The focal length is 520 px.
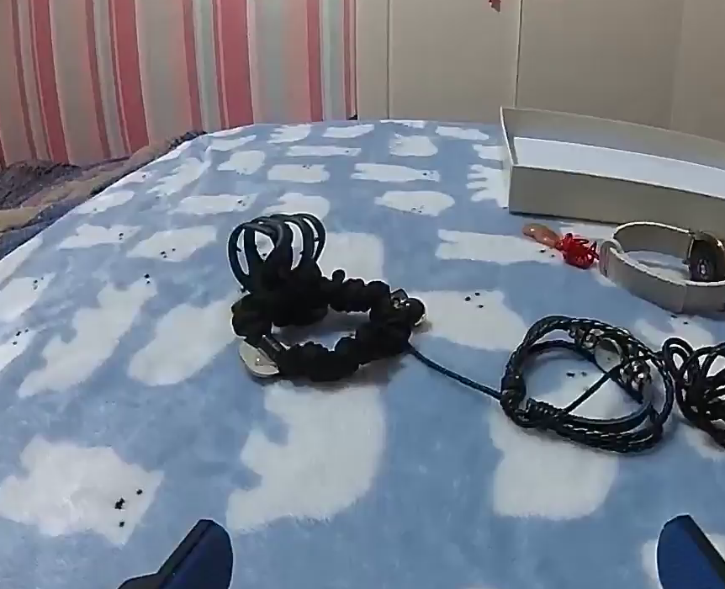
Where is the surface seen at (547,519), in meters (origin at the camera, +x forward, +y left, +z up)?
(0.137, -0.054, -0.066)

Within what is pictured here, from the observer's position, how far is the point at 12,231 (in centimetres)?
107.9

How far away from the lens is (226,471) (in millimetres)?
164

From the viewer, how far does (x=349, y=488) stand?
0.155 m

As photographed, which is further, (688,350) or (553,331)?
(553,331)

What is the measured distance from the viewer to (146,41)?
188.9 centimetres

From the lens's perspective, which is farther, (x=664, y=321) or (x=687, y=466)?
(x=664, y=321)

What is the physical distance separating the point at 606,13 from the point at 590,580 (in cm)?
126.1

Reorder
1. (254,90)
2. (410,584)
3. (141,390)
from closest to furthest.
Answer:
(410,584), (141,390), (254,90)

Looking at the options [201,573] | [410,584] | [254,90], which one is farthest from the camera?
[254,90]

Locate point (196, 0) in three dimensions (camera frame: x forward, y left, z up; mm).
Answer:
(1769, 692, 1189)

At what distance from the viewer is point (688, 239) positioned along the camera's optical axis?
0.862 feet

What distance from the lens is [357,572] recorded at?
12.8 centimetres

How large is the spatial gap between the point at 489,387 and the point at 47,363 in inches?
8.28

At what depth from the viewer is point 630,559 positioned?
12.0cm

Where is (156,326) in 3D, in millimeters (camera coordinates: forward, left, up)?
(244, 102, -13)

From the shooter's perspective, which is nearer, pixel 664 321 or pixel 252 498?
pixel 252 498

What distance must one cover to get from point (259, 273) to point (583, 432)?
0.533 feet

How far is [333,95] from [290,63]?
0.701 ft

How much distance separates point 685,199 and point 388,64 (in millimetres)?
1037

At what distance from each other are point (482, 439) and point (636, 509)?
0.058 metres

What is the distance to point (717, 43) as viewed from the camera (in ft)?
2.954

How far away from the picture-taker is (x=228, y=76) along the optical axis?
1903mm
